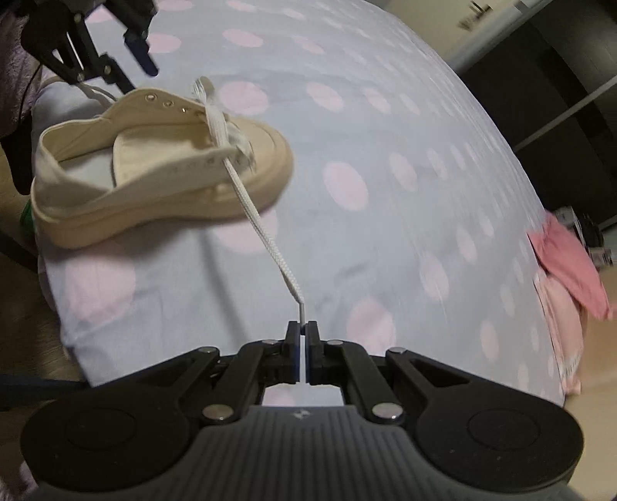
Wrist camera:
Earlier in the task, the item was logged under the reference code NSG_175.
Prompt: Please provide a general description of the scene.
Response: A black gripper in the foreground grasps the end of a white lace attached to a cream-coloured shoe. The shoe rests on a light surface covered in fabric, and part of another black mechanical device is visible at the upper left. Some pink items lie near the right edge of the view.

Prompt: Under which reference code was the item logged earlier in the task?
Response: The item was logged under the reference code NSG_175.

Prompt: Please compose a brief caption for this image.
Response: A black gripper pulls the lace of a cream-coloured shoe taut.

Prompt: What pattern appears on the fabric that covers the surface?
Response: Pale pink polka dots

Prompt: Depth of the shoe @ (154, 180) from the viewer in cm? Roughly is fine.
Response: 17 centimetres

